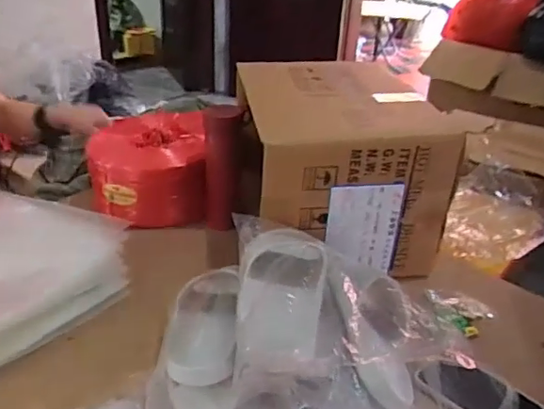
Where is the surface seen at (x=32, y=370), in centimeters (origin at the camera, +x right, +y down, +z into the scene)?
(-31.2, 21.6, 66.7)

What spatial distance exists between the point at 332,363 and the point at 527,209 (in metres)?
0.63

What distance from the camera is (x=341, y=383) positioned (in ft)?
1.81

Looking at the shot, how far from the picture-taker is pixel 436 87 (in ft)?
7.29

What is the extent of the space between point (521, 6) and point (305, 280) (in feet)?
5.95

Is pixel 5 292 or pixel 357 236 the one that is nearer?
pixel 5 292

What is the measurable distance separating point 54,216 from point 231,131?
32.4 cm

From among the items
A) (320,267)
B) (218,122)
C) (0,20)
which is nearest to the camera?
(320,267)

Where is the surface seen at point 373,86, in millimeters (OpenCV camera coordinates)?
(170, -199, 945)

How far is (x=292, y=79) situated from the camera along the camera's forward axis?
92.8 cm

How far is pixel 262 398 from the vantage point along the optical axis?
539 mm

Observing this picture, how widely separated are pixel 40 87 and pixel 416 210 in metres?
2.00

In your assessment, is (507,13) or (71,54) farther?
(71,54)

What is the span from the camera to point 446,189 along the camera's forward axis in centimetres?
77.2

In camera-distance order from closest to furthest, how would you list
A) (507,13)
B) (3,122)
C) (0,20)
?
(3,122)
(507,13)
(0,20)

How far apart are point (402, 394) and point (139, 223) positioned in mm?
583

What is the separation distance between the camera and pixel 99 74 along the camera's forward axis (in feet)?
7.71

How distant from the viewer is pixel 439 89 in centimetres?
220.6

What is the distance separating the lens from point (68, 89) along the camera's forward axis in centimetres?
229.1

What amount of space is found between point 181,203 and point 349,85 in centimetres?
36.7

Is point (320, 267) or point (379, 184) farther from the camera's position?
point (379, 184)

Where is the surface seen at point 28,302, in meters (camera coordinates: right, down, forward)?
(-0.327, 0.132, 0.695)

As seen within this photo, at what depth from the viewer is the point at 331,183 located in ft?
2.44
